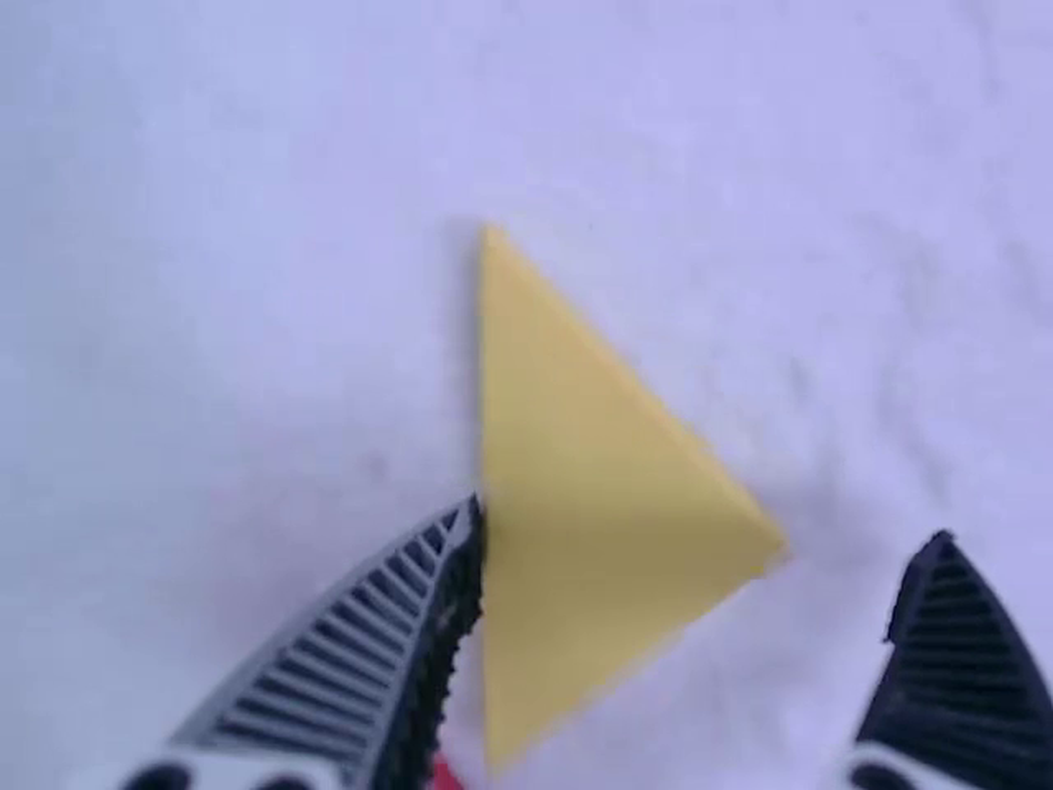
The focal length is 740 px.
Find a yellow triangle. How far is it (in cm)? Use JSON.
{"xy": [622, 534], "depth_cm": 11.9}
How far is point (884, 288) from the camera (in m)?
0.110
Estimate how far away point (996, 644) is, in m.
0.087
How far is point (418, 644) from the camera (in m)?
0.091
